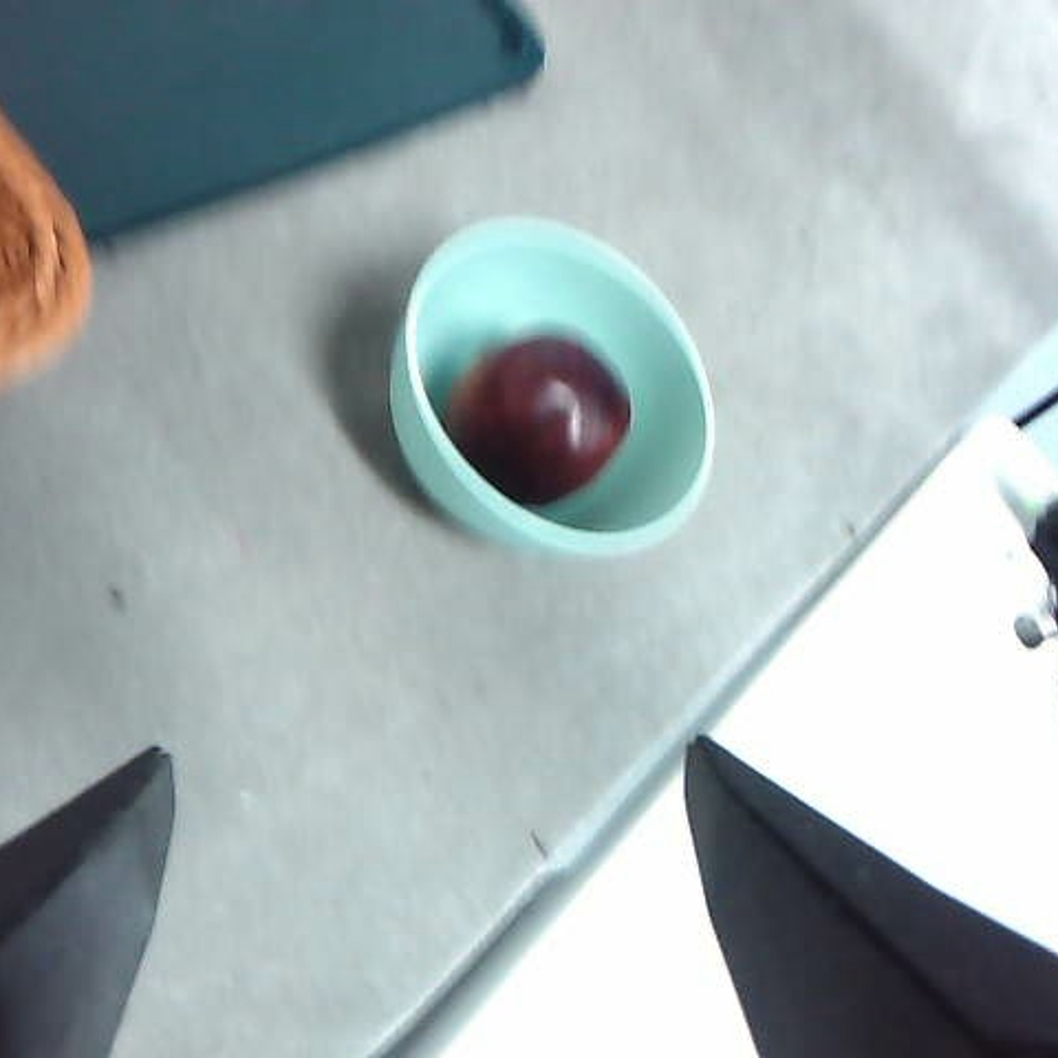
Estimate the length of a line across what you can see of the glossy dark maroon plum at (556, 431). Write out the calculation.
True size ≈ 5.5 cm
Edges: (483, 358), (597, 472)
Size in the image = √((597 − 483)² + (472 − 358)²) = 161 px
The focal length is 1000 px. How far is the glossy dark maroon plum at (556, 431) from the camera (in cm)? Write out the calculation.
Distance = focal length × true size ÷ size in the image = 1000 × 5.5 ÷ 161 = 34.2 cm
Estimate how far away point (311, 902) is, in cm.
29.5
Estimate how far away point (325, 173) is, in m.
0.389
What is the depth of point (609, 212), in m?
0.454
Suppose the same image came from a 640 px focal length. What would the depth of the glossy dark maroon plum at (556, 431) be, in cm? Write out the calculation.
Distance = focal length × true size ÷ size in the image = 640 × 5.5 ÷ 161 = 21.9 cm
